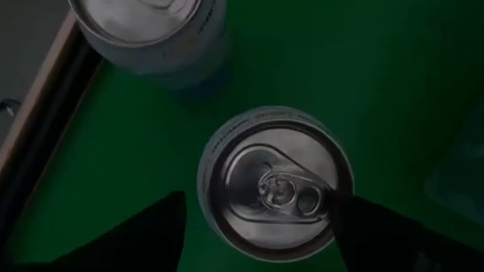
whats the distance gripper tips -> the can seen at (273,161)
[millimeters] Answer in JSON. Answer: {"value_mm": 19}
